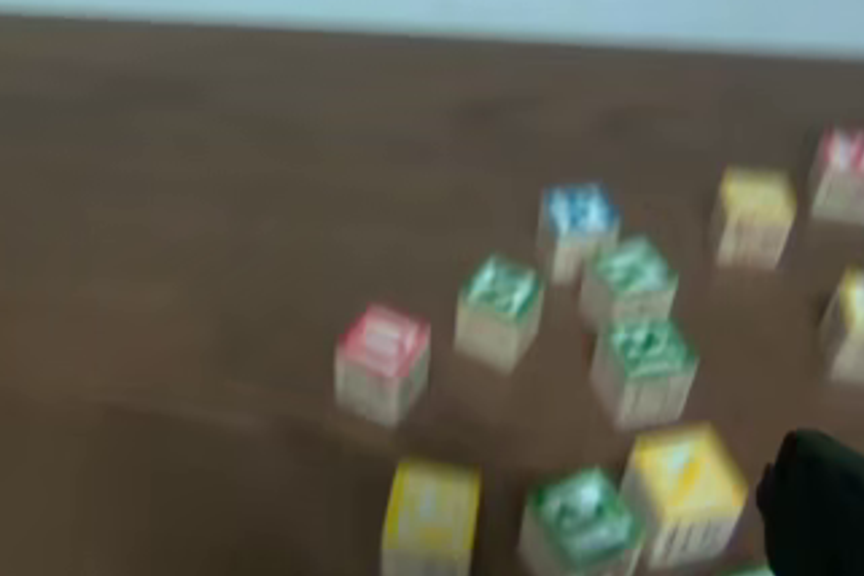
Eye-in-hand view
- lateral and vertical gripper move to the yellow block at x=426, y=523 (cm; count left and down as positive): [-3.4, +16.6]
- axial distance tip to the yellow block at x=426, y=523 (cm): 14.5
